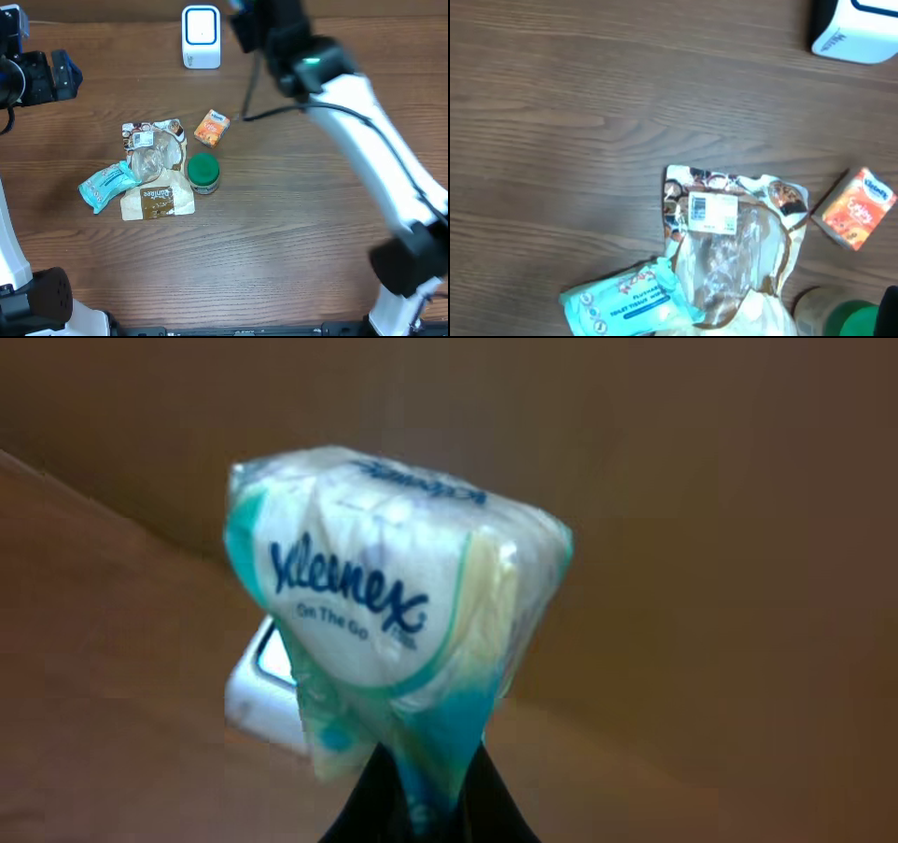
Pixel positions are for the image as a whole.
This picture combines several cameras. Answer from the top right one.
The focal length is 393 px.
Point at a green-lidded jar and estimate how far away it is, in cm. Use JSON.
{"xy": [846, 335], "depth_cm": 33.2}
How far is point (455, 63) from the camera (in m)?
0.42
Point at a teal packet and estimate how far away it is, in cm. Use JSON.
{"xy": [621, 305], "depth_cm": 37.4}
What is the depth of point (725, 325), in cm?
38.0
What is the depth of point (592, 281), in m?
0.41
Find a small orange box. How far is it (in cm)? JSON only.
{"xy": [856, 207], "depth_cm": 40.1}
